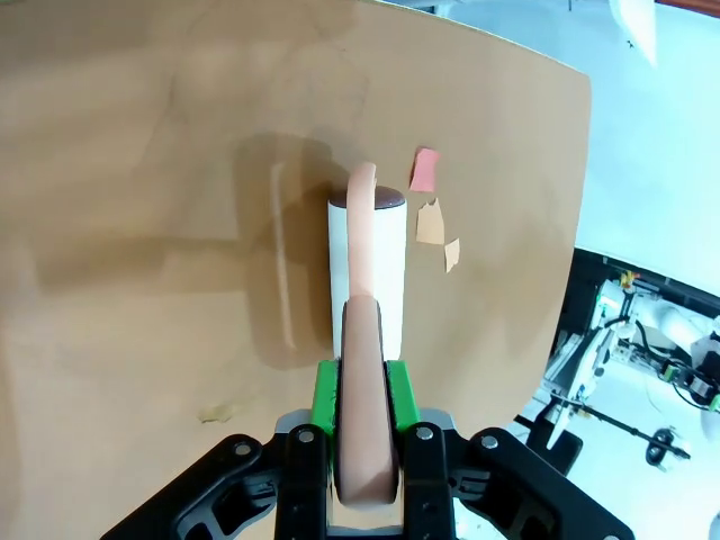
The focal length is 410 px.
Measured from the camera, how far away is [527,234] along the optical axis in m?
0.441

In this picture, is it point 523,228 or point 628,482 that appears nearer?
point 523,228

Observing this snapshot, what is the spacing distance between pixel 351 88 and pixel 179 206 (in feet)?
0.366

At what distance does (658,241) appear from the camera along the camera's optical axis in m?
1.043

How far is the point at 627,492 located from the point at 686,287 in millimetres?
1926

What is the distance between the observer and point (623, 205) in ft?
3.602

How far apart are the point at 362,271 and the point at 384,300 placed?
0.035 m

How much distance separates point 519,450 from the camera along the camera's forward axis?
0.096 metres

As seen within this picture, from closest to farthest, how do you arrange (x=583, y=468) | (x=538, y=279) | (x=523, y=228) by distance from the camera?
(x=523, y=228) → (x=538, y=279) → (x=583, y=468)

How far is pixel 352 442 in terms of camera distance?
0.111 m

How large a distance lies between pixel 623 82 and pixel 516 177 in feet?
3.317

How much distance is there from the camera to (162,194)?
0.154 meters

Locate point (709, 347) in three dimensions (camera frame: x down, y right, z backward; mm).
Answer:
(118, 587, -493)

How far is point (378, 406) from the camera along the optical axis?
0.121m

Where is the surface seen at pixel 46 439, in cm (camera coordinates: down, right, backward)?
(7.5, -14.4, -13.8)

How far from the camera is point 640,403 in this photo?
298.4 cm

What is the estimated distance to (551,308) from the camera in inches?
24.20

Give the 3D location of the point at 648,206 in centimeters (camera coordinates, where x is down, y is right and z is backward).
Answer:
(-21.9, 90.6, -103.8)

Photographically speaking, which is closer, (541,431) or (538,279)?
(538,279)

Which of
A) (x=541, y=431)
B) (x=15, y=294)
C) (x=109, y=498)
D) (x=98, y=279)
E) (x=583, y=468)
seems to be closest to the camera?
(x=15, y=294)

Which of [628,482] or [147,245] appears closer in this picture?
[147,245]

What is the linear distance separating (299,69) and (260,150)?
0.149ft

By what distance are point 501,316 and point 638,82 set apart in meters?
1.055
